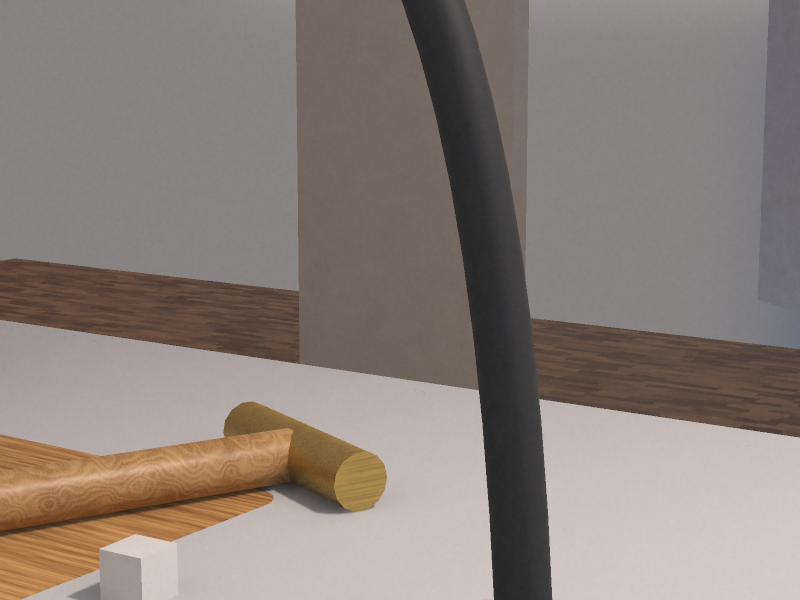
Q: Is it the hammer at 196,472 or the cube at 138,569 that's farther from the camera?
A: hammer
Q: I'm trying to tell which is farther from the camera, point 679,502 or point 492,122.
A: point 679,502
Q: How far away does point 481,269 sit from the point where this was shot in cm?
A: 34.9
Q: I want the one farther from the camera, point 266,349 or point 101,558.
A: point 266,349
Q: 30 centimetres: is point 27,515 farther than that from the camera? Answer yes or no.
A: Yes
